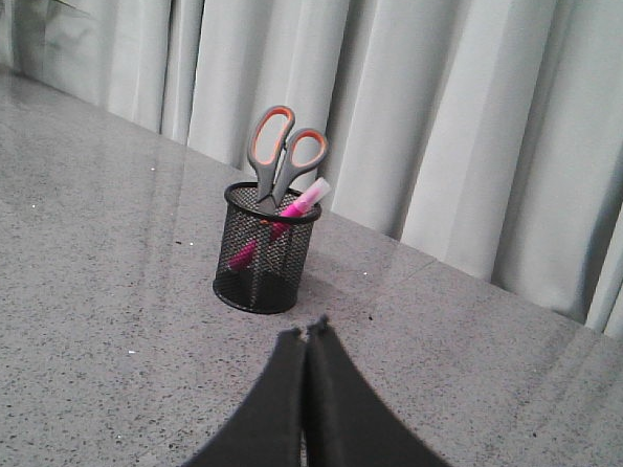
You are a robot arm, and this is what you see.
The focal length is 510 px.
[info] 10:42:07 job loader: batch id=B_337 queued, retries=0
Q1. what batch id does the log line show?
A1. the batch id in the log is B_337.

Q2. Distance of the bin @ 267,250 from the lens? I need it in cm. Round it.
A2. 44

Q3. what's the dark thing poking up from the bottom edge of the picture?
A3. probably part of the gripper

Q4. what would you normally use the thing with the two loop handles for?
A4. cutting things like paper

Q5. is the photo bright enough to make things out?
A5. yeah, it's evenly lit and easy to see.

